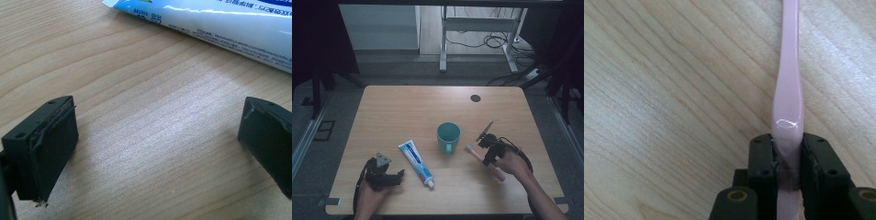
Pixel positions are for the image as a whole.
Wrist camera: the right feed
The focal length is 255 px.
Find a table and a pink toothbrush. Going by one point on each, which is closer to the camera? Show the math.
Table: pixel (634, 88), depth ≈ 11.8 cm
Pink toothbrush: pixel (787, 105), depth ≈ 9.0 cm
Depths: 9.0 < 11.8
Closer to the camera: pink toothbrush
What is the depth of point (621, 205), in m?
0.131
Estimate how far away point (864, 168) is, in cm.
11.8
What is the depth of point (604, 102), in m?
0.120
